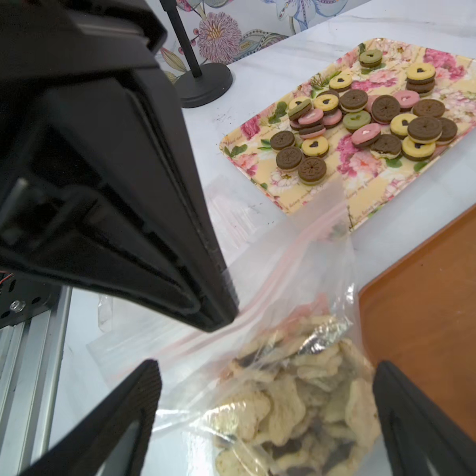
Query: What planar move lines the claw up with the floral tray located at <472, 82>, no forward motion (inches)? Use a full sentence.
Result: In the wrist camera view, aligning the jaws with the floral tray located at <472, 82> takes a move of 9 in right and 4 in up.
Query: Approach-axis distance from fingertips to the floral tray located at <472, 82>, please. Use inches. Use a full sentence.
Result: Projected onto the approach axis, the distance from the fingertips to the floral tray located at <472, 82> comes to 11 in.
